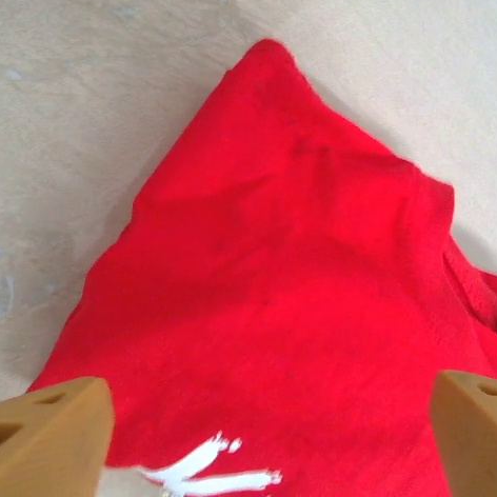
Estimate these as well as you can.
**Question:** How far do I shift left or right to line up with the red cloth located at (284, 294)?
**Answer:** Right: 6 millimeters.

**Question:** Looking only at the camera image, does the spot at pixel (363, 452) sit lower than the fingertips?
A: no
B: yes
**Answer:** B

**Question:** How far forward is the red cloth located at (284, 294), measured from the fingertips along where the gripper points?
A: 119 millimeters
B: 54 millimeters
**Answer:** B

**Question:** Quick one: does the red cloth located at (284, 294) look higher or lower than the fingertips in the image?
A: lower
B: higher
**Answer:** B

